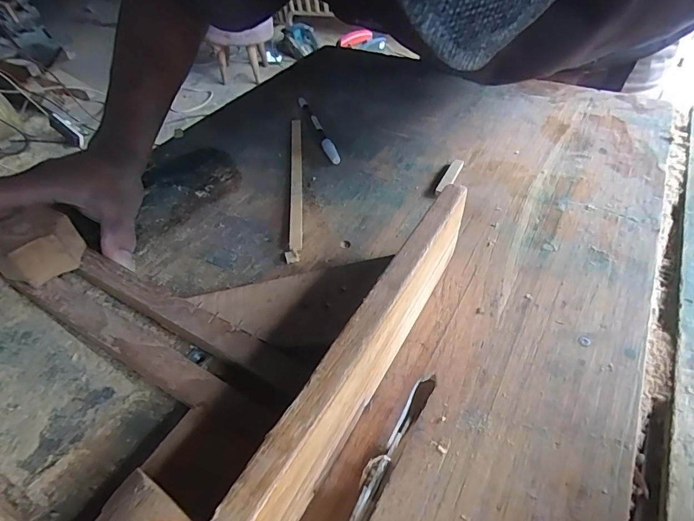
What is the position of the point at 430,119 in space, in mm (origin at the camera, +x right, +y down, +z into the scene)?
(94, -159, 460)

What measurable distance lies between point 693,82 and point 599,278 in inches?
49.55

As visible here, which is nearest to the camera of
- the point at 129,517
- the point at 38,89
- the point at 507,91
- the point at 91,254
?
the point at 129,517

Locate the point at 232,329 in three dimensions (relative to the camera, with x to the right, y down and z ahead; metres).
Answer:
(-0.071, 0.043, 0.254)

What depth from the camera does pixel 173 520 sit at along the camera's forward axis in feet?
0.487

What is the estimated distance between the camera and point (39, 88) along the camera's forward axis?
190.2 centimetres

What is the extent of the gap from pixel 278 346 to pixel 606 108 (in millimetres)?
455

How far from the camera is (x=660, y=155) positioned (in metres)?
0.395

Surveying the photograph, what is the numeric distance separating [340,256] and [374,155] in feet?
0.483

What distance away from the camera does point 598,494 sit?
199 mm

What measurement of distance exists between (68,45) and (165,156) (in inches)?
84.70

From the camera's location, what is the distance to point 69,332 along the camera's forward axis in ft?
0.894

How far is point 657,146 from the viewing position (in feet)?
1.325

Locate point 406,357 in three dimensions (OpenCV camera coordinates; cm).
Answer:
(3.7, 6.0, 25.5)

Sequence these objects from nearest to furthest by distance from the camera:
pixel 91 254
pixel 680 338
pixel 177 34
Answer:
pixel 680 338
pixel 91 254
pixel 177 34

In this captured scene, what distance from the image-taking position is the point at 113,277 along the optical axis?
11.31 inches

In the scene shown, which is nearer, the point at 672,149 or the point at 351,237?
the point at 351,237

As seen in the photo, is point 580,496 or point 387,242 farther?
point 387,242

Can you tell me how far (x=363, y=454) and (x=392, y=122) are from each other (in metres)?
0.361

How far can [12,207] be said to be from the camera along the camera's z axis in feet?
0.920

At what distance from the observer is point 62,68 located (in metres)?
1.894

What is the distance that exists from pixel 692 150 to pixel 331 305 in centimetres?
39.7

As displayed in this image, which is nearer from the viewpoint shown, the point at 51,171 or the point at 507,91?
the point at 51,171
